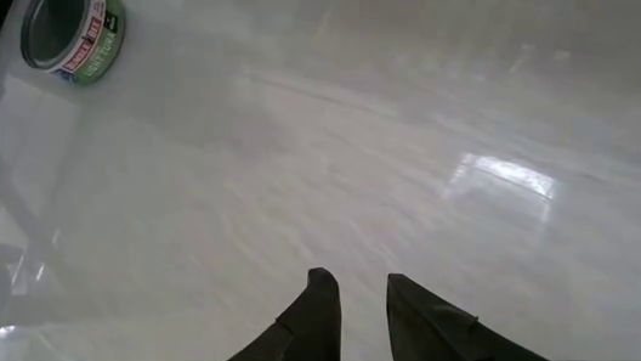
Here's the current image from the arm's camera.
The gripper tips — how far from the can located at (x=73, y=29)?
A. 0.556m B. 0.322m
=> B
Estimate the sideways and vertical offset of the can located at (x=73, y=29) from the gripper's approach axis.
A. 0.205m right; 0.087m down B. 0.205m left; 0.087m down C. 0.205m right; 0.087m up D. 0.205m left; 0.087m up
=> D
